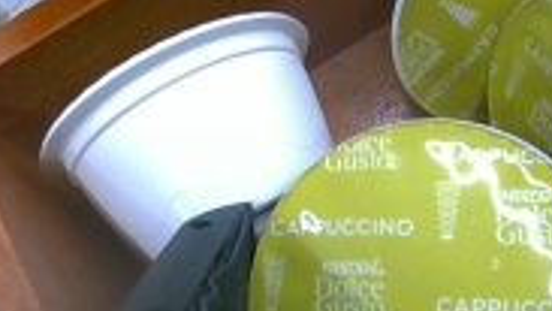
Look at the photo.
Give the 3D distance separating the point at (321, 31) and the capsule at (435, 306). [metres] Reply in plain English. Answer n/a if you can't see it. The real-world distance between the point at (321, 31) and the capsule at (435, 306) is approximately 0.082 metres.
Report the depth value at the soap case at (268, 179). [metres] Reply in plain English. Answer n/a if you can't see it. n/a
